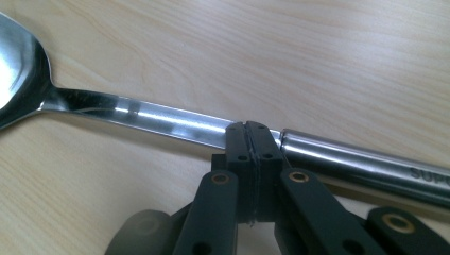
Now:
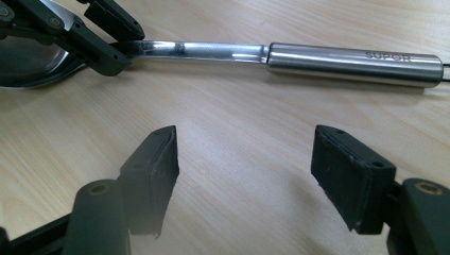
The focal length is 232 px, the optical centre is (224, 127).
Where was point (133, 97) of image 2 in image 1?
[20, 153]
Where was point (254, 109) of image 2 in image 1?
[172, 161]
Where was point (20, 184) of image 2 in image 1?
out of view
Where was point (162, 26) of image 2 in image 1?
[64, 52]
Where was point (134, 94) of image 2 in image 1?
[22, 149]
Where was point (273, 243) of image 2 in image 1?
out of view
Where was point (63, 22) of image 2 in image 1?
moved
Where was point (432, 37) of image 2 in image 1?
[360, 60]
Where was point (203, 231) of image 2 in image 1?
out of view
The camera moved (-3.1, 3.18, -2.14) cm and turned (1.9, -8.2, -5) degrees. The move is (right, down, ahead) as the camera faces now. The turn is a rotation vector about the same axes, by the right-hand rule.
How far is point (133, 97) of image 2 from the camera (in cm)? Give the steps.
Match in image 1: (20, 153)
Lens distortion: small
With the camera's turn undone = (20, 153) rotated by (-1.9, 8.2, 5) degrees = (71, 143)
Disparity in x = 71 - 133 = -62 px
Pixels from centre = 71 - 224 = -153 px
Depth = (focal length * move right - pixels from centre * move ahead) / disparity = (232 * (-3.1) - (-153) * (-2.14)) / (-62) = (-719.2 - 327.42) / (-62) = -1046.62 / (-62) = 16.9 cm
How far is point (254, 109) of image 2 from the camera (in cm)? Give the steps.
Match in image 1: (172, 161)
Lens distortion: small
With the camera's turn undone = (172, 161) rotated by (-1.9, 8.2, 5) degrees = (203, 165)
Disparity in y = 165 - 109 = 56 px
Pixels from centre = 165 - 127 = 38 px
Depth = (focal length * move down - pixels from centre * move ahead) / disparity = (232 * 3.18 - 38 * (-2.14)) / 56 = (737.76 - (-81.32)) / 56 = 819.08 / 56 = 14.6 cm
